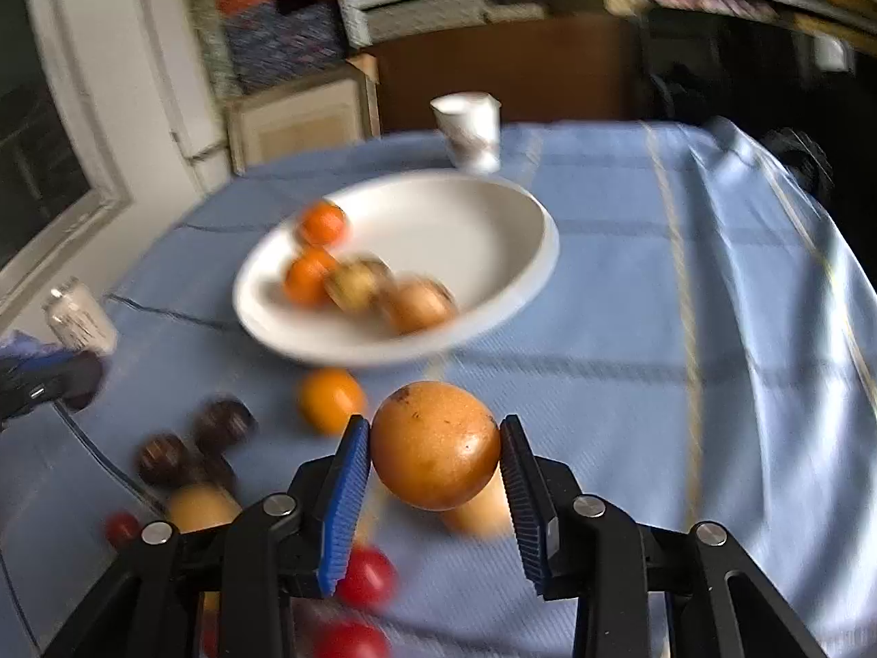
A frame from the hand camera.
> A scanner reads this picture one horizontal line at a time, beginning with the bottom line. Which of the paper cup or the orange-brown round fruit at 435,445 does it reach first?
the orange-brown round fruit
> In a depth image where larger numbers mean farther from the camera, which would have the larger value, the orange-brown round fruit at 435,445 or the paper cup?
the paper cup
